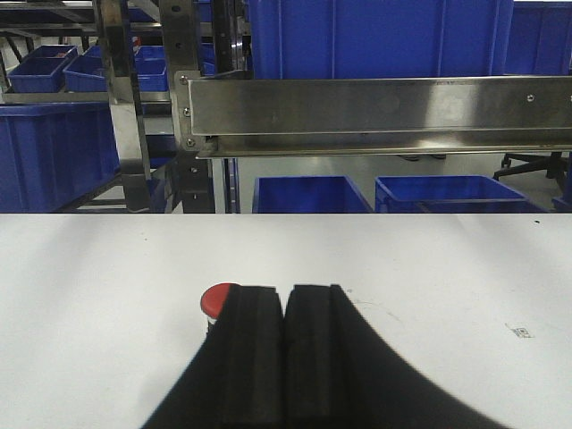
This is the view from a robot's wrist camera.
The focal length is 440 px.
Depth-wise, of point 567,20 and point 386,22, the nearer is point 386,22.
Seen from the camera, of point 539,68 and point 335,236 the further one is point 539,68.
From the viewpoint of this photo, point 405,109 is 572 millimeters away.
Going straight from point 539,68 to point 273,348 covers 1137 millimeters.
The nearer to the camera, of point 448,365 and point 273,348, is point 273,348.
The 3D distance between point 335,236 and point 448,365 comes to 218 millimeters.
